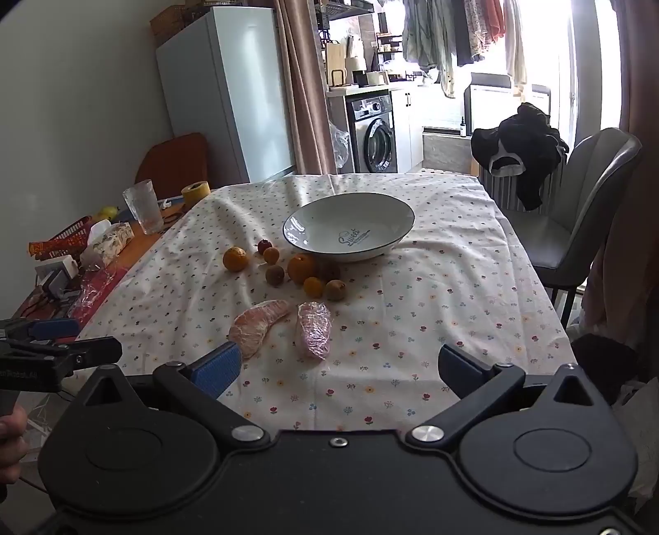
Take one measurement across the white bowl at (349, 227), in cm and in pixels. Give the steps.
True size ≈ 20.0 cm
Edges: (285, 237), (414, 217)
Size in the image = √((414 - 285)² + (237 - 217)²) = 131 px
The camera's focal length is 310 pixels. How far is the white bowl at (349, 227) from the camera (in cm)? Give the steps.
Distance from the camera = focal length × true size / size in the image = 310 × 20.0 / 131 = 47.3 cm
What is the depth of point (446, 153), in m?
2.691
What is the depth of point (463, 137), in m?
2.487
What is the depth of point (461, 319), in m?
0.325
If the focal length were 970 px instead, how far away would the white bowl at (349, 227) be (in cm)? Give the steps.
Distance from the camera = focal length × true size / size in the image = 970 × 20.0 / 131 = 148.1 cm
